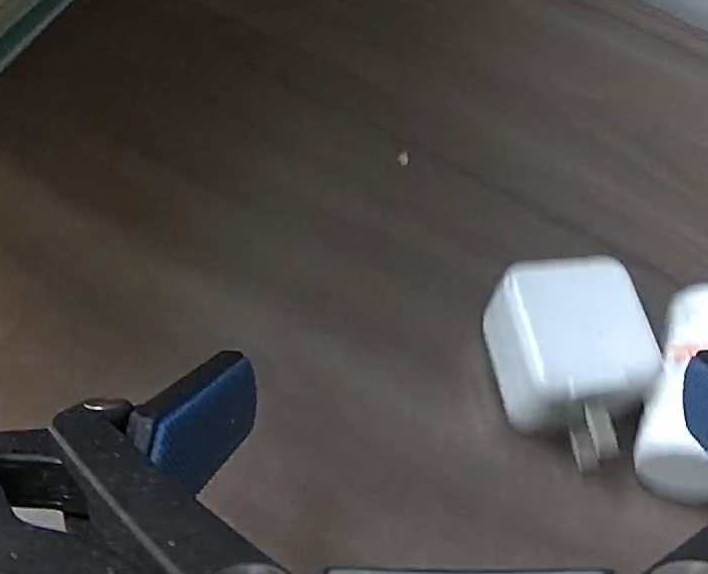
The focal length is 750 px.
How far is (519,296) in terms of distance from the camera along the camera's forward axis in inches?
7.83

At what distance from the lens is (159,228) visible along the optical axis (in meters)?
0.226

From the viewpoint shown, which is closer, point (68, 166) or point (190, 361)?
point (190, 361)

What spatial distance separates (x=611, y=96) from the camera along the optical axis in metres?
0.289

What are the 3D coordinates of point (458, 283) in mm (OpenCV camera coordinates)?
(32, -1, 230)

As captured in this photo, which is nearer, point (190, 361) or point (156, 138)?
point (190, 361)

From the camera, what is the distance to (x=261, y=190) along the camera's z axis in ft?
0.783

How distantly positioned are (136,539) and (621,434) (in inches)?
6.47

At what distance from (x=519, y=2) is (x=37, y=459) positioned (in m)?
0.293

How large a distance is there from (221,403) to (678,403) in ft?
0.409

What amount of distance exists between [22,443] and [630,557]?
0.160m

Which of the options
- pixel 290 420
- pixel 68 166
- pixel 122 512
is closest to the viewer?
pixel 122 512

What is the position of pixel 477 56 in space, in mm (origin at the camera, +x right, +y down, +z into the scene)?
(49, -93, 290)

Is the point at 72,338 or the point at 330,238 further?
the point at 330,238

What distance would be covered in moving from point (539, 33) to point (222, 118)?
0.145 m

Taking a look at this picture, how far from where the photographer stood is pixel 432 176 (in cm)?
25.2

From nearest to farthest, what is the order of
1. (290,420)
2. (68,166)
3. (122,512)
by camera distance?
(122,512) < (290,420) < (68,166)

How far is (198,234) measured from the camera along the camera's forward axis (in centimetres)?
22.7

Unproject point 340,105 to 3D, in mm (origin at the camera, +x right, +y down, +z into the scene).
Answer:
(-6, -65, 264)

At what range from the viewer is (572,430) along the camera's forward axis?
0.650 feet

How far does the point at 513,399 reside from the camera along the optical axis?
0.202 meters

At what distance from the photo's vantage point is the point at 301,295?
221 millimetres

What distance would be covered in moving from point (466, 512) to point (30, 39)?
22.6 centimetres
